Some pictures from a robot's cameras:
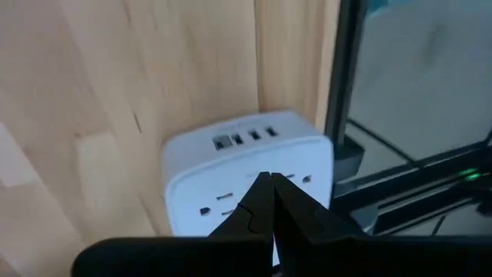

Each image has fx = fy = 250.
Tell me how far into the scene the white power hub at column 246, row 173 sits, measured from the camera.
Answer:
Approximately 163 mm.
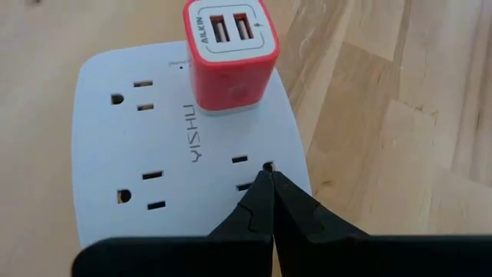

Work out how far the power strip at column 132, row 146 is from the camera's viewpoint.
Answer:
Approximately 111 mm.
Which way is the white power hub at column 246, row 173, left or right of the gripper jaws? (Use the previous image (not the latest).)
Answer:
Left.
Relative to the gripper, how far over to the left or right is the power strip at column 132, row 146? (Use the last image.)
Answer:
Left by 62 mm.
